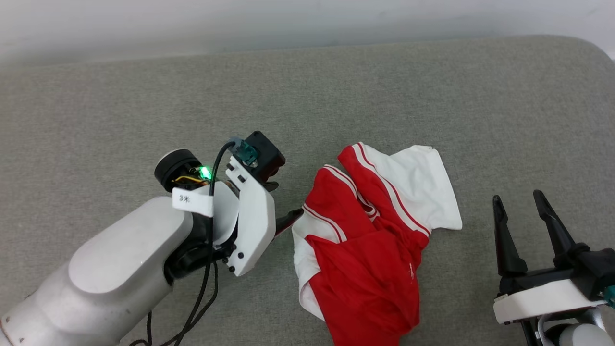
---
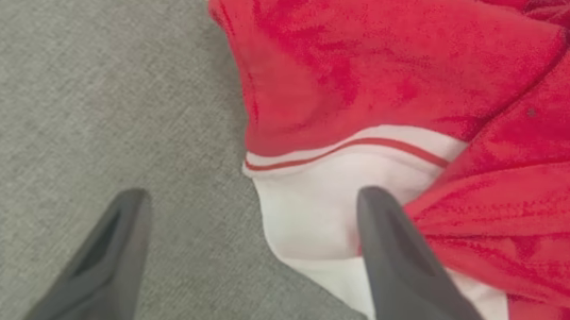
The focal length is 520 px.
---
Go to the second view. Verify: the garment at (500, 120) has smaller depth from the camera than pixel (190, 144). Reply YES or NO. YES
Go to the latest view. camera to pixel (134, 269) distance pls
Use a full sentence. Looking through the camera, pixel (134, 269) is about 0.09 m away.
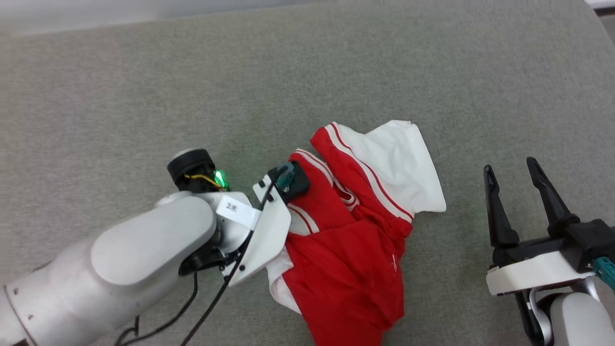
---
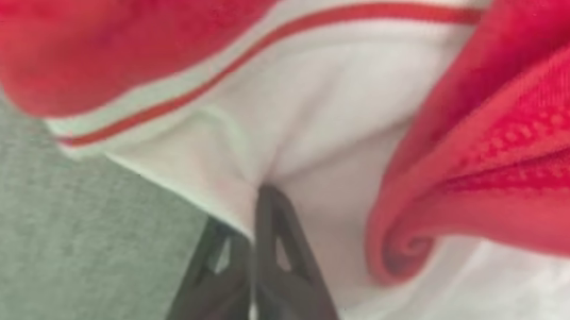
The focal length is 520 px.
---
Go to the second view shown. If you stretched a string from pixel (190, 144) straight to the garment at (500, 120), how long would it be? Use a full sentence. The distance of pixel (190, 144) from the garment at (500, 120) is about 0.11 m.
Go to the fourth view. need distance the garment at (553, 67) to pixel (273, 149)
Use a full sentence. A string stretched from the garment at (553, 67) to pixel (273, 149) would measure 0.05 m.
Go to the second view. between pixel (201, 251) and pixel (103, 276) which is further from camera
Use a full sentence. Comparing pixel (201, 251) with pixel (103, 276), the object at greater depth is pixel (201, 251).
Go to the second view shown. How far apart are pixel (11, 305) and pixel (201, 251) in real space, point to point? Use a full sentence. Measured point to point, pixel (11, 305) and pixel (201, 251) are 0.07 m apart.
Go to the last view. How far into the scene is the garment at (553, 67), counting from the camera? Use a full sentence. The distance from the camera to the garment at (553, 67) comes out to 0.09 m.
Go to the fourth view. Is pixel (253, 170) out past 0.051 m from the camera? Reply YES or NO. YES
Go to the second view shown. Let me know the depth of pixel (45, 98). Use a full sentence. Measured from the camera, pixel (45, 98) is 0.20 m away.
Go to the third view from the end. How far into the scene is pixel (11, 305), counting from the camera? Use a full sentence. Pixel (11, 305) sits 0.18 m from the camera.
